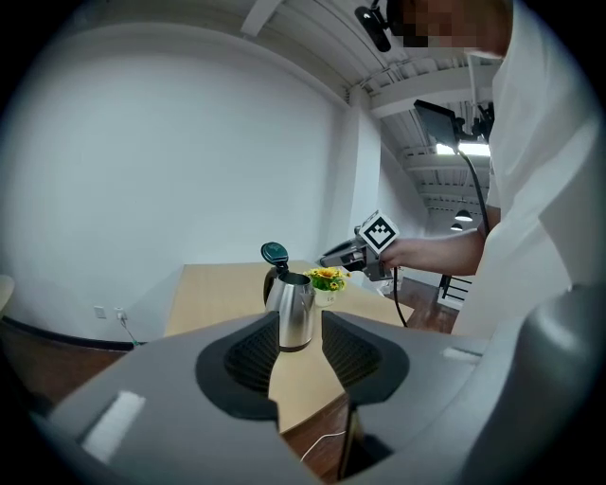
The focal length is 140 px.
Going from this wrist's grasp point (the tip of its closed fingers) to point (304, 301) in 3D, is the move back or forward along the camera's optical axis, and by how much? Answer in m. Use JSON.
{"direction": "forward", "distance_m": 0.241}

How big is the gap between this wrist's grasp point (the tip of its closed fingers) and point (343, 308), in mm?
587

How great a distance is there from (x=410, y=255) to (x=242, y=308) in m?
0.585

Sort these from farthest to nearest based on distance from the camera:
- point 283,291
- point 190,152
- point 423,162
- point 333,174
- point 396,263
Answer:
point 423,162, point 333,174, point 190,152, point 283,291, point 396,263

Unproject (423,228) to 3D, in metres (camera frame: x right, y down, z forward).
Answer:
(4.597, -0.493, 4.486)

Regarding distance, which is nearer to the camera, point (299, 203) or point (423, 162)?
point (299, 203)

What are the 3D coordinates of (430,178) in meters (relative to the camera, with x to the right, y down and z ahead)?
(3.843, -1.909, 3.255)

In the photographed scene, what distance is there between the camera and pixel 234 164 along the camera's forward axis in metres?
0.877

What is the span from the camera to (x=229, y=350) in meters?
0.056

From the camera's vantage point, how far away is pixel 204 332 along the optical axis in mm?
67

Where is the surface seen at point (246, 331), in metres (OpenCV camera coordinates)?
(-0.035, 0.055, 0.077)

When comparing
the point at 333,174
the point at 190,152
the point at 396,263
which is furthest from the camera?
the point at 333,174

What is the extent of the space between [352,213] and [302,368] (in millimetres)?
1326

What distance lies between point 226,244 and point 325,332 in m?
1.023

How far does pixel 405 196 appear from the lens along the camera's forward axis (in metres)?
2.906

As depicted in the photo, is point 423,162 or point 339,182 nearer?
point 339,182

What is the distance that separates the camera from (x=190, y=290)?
541mm

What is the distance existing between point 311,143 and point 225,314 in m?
1.468

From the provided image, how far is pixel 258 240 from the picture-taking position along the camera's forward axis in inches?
43.17

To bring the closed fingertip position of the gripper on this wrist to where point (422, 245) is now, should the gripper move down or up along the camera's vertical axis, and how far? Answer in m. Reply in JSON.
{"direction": "up", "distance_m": 0.044}

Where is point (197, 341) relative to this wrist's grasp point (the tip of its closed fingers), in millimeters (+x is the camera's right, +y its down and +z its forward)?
(-65, 0, -53)

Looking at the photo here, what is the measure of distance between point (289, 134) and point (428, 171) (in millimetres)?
4156

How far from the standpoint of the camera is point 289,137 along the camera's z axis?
1067 millimetres

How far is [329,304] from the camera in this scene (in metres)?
0.619

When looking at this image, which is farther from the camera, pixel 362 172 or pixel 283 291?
pixel 362 172

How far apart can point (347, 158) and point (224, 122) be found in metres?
1.194

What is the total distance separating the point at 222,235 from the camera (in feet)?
3.034
